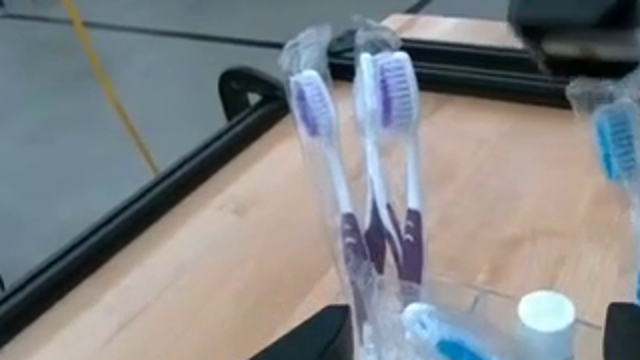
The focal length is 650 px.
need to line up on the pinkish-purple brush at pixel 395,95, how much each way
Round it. Left: 2 cm, then up: 1 cm
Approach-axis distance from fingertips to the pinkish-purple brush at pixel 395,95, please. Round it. 16 cm
